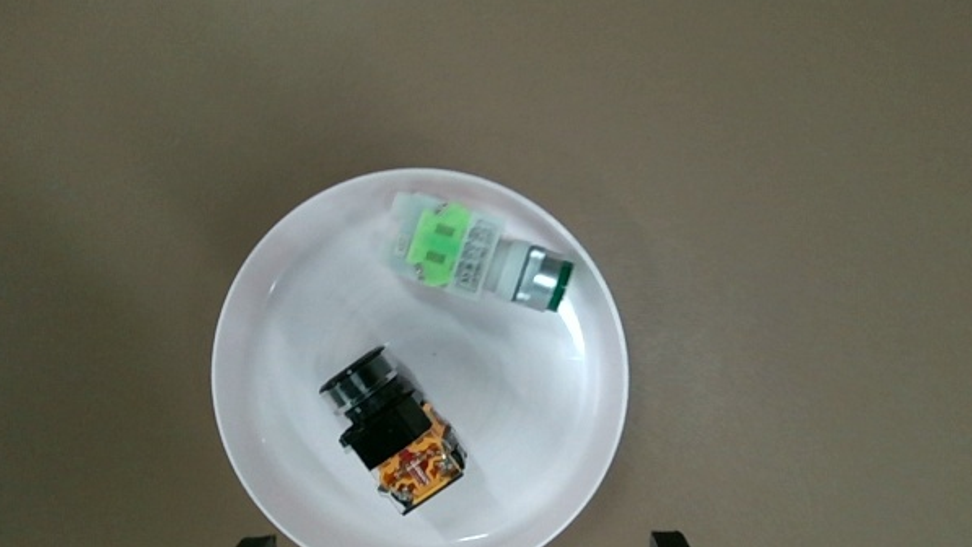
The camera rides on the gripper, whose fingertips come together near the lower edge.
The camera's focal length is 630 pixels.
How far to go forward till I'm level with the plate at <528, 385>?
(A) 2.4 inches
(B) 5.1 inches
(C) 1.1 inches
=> B
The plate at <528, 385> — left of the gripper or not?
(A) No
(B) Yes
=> A
